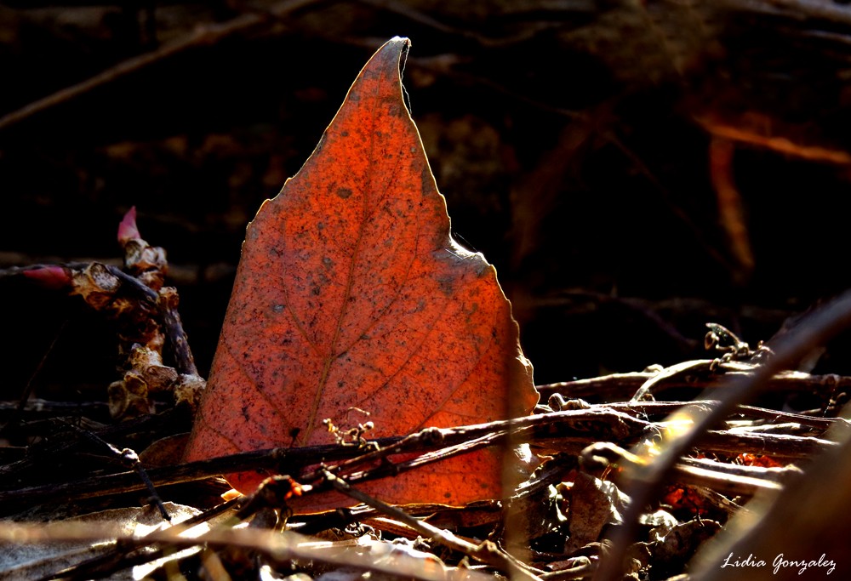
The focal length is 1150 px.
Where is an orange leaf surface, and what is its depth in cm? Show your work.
Pixel: (362, 310)
Opposite edges: (366, 490), (390, 41)
Apparent span = √((390 - 366)² + (490 - 41)²) = 450 px
Physical span ≈ 6.5 cm
Distance = focal length · physical span / apparent span = 1150 · 6.5 / 450 = 16.6 cm
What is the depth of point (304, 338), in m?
0.17
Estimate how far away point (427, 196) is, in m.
0.17
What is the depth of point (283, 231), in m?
0.17
